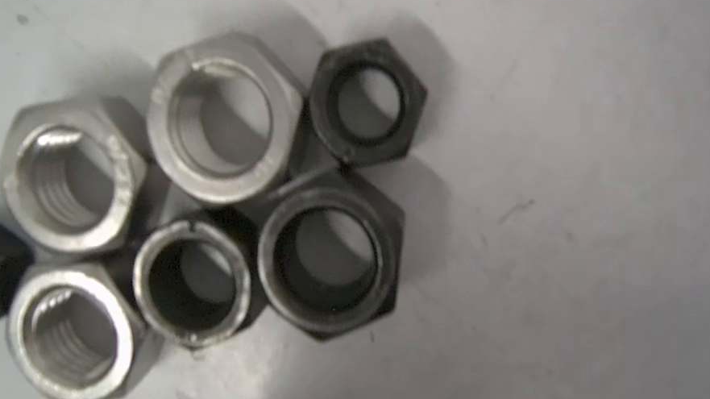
How wide is the silver nut at (218, 172), for grasping purposes? In meters, please.
=> 0.024 meters
Depth of the silver nut at (218, 172) from the viewer? In meters, please.
=> 0.090 meters
